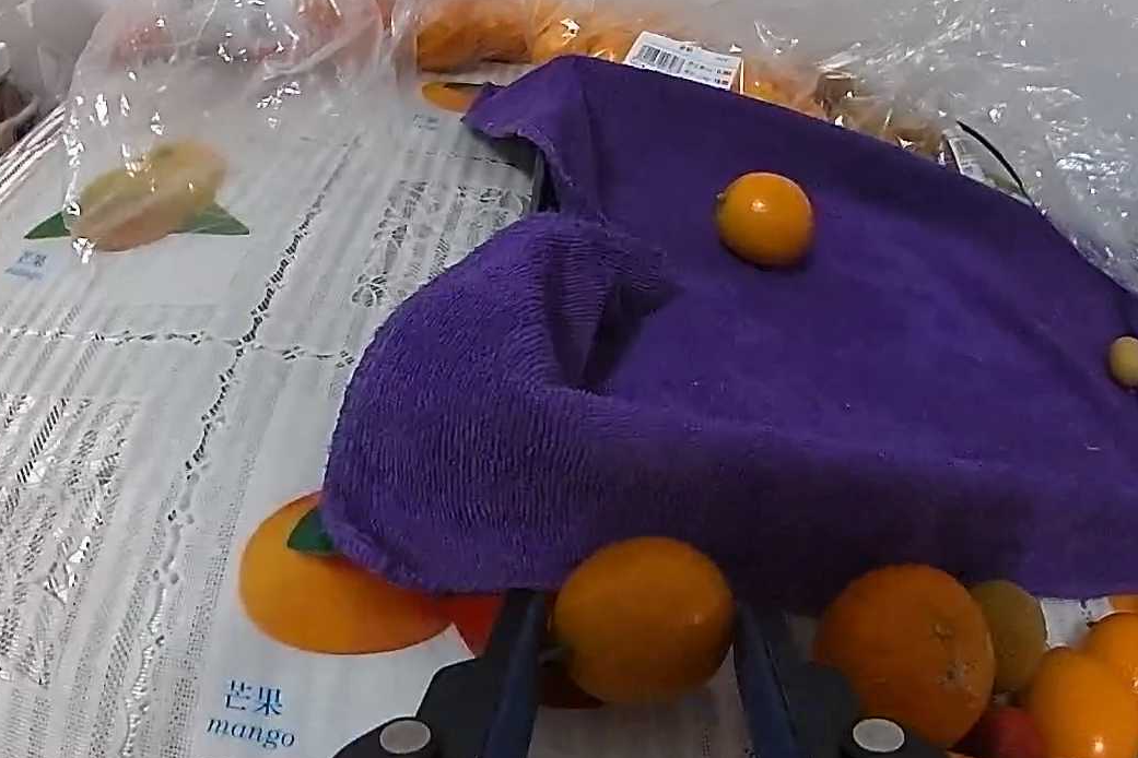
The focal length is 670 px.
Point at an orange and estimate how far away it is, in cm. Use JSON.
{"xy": [645, 620], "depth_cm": 10.9}
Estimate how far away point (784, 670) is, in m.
0.092
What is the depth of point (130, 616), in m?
0.102
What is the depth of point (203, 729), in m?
0.094
